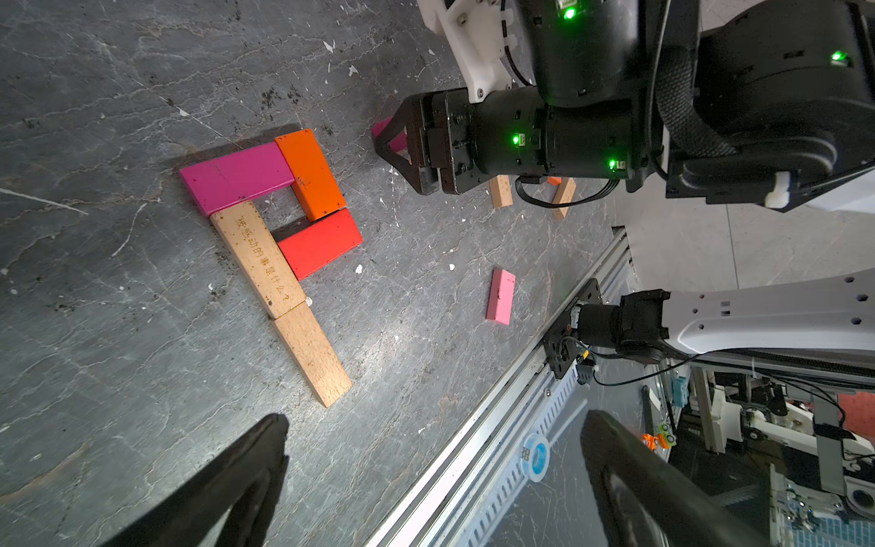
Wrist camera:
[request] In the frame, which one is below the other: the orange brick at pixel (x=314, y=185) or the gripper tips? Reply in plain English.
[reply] In the frame, the gripper tips are below the orange brick at pixel (x=314, y=185).
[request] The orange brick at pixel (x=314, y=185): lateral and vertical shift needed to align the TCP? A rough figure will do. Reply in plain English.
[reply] Approximately 92 mm to the left and 31 mm up.
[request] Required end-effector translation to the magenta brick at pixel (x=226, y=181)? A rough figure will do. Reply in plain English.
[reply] Looks like 135 mm to the left, 42 mm up and 135 mm forward.
